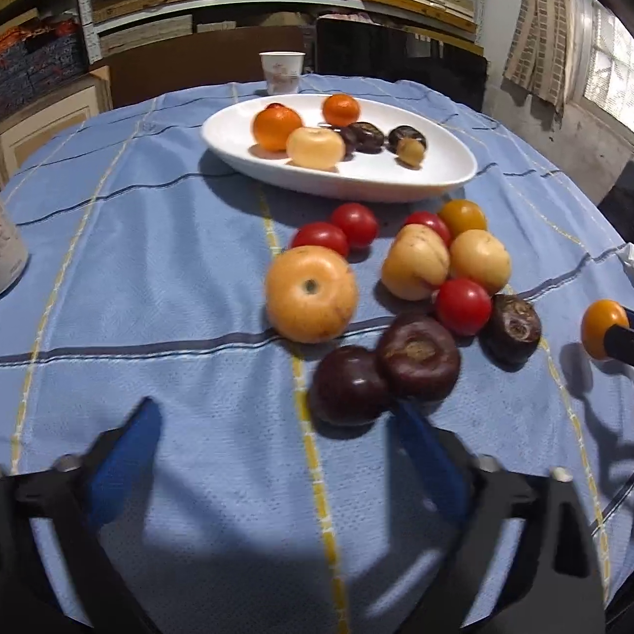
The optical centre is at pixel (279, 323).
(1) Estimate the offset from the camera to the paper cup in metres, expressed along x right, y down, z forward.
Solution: (0.009, -0.405, 0.367)
